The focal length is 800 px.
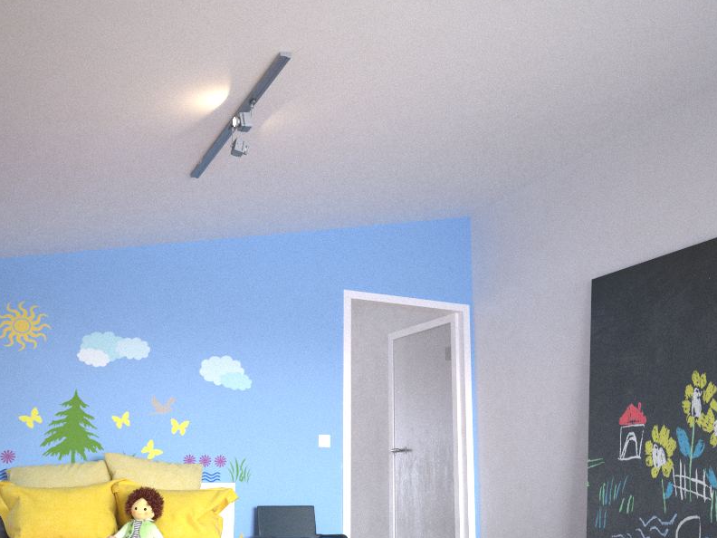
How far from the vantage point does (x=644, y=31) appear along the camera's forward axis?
3373 mm

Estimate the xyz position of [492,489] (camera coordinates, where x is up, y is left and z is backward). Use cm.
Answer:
(-153, -93, -548)

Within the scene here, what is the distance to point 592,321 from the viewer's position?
475 cm

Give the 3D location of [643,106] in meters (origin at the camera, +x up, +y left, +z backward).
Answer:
(0.86, -1.51, -4.37)

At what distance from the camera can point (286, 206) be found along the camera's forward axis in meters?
4.82

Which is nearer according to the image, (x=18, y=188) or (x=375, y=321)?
(x=18, y=188)

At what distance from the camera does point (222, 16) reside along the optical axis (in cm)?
254

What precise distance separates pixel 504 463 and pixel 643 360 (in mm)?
1465

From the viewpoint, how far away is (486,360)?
574cm

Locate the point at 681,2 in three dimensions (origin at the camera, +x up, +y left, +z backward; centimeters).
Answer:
(101, -123, -317)

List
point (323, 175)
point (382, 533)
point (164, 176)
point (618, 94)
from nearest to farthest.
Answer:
point (164, 176) < point (618, 94) < point (323, 175) < point (382, 533)

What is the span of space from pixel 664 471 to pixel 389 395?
2899mm

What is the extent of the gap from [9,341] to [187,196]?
4.48 feet

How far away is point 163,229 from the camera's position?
4.73 metres

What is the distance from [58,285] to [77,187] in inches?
46.4

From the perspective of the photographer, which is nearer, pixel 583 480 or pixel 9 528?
pixel 9 528

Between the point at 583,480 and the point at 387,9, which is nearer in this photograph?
the point at 387,9

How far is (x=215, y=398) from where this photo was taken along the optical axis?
4.95 m

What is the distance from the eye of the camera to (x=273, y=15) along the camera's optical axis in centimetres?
260

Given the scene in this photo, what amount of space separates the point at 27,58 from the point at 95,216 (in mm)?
1771

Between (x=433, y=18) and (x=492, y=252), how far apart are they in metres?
3.18

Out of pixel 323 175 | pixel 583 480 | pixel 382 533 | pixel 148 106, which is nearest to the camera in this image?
pixel 148 106

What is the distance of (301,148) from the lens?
386 cm
